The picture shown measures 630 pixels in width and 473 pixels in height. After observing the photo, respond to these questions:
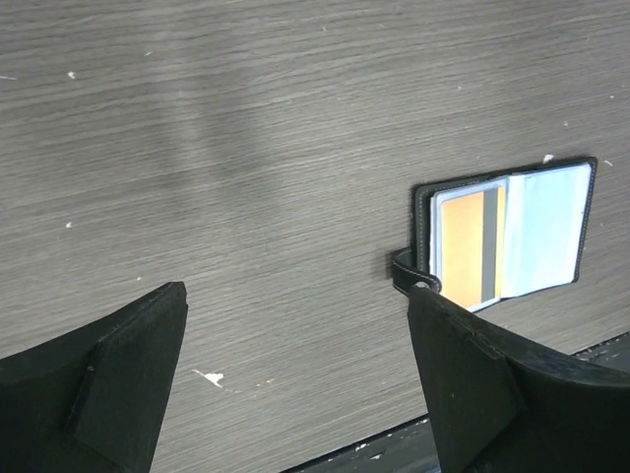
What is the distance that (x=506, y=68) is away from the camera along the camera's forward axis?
0.28m

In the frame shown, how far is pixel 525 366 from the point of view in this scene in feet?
0.25

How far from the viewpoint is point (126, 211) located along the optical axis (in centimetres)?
22.2

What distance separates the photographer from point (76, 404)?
0.07m

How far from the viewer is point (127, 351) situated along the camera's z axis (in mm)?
97

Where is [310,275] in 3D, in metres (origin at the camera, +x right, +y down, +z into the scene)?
(-0.003, 0.025, 0.273)

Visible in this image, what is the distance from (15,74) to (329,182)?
16.6cm

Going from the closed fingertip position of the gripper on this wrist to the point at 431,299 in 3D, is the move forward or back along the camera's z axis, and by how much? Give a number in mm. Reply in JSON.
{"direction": "back", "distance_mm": 25}

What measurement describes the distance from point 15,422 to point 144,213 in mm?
177

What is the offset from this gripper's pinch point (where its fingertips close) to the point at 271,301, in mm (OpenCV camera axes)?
(-20, 22, 119)

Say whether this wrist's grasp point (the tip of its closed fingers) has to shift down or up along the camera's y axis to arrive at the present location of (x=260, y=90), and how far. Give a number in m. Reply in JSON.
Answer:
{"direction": "up", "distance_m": 0.097}

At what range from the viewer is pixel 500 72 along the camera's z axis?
278mm

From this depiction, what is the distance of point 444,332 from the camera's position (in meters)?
0.11

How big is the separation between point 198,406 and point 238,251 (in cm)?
10.8

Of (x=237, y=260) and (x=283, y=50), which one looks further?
(x=237, y=260)

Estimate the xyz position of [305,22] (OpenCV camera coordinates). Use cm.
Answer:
(-0.5, -11.4, 22.5)

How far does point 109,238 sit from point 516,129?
0.27 meters

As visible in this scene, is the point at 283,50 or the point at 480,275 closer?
the point at 283,50

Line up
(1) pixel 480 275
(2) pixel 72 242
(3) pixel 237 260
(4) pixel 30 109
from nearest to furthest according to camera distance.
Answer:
(4) pixel 30 109 < (2) pixel 72 242 < (3) pixel 237 260 < (1) pixel 480 275

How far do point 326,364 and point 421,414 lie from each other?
0.11m

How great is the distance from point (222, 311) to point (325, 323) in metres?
0.07

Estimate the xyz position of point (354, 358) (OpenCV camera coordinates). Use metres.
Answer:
(0.029, 0.088, 0.307)

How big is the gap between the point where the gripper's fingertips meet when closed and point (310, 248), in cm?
11.8

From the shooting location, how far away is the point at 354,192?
0.27m

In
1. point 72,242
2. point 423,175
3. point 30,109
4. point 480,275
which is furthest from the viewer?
point 480,275

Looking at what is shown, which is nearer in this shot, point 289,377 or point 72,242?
point 72,242

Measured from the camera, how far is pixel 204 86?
0.712ft
